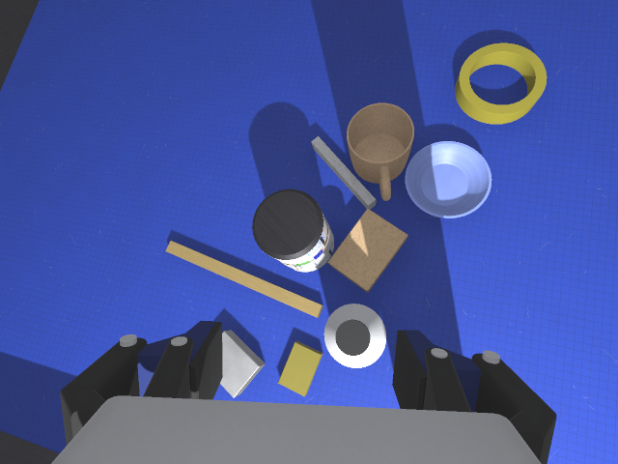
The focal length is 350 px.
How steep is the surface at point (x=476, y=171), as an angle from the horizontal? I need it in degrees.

43°

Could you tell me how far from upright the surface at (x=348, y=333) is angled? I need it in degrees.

90°

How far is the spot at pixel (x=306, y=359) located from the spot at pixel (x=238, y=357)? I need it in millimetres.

80 mm

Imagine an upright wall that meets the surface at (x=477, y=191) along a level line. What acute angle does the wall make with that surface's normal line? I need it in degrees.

44°

